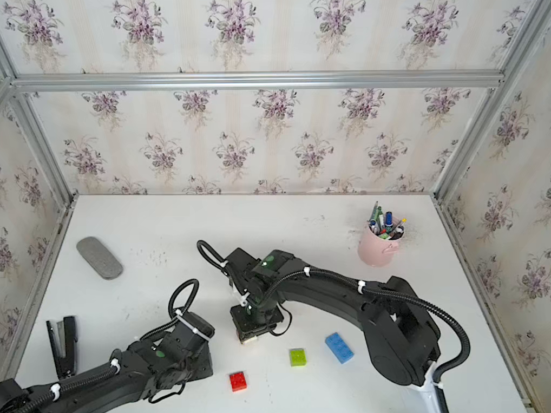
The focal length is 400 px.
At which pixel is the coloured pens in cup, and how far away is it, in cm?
(381, 223), 102.7 cm
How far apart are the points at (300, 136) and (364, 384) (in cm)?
66.3
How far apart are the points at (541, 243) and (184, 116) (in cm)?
91.2
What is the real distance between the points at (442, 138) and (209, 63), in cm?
68.5
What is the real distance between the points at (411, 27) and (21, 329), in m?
1.18
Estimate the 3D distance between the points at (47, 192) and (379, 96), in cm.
96.8
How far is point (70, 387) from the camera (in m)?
0.49
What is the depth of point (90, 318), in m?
0.94
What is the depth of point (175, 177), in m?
1.21
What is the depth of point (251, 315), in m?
0.79
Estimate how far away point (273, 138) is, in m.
1.12
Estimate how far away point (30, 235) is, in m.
1.08
